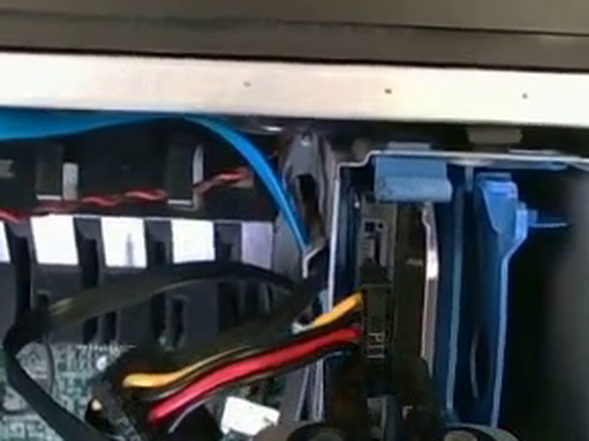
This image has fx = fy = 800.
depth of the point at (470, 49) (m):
0.158
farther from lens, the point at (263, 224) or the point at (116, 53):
point at (263, 224)
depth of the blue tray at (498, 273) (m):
0.208
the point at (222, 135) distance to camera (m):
0.211
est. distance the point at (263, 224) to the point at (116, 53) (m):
0.087
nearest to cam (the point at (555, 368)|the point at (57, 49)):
point at (57, 49)
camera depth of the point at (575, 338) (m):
0.220
